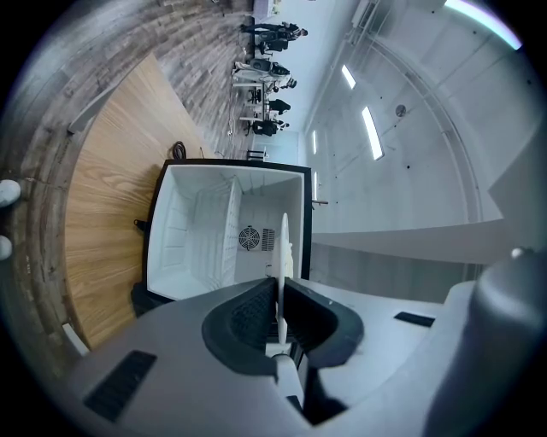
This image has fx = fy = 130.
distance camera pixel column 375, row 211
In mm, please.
2543 mm from the camera.

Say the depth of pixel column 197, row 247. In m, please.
It's 0.448 m away.

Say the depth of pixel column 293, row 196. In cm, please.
I'd estimate 39.1 cm.

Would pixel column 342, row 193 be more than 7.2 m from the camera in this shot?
No

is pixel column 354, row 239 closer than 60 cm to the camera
No

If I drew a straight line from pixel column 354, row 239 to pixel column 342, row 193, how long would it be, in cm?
~303.5 cm

